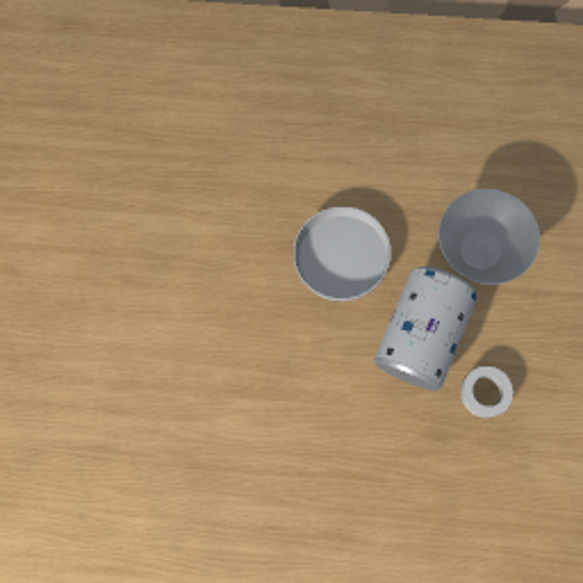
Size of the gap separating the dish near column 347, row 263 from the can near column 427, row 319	2.7 cm
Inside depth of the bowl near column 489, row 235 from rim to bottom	5.0 cm
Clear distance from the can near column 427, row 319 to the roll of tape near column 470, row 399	2.3 cm
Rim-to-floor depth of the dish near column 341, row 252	1.9 cm
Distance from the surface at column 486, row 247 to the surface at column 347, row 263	15.7 cm
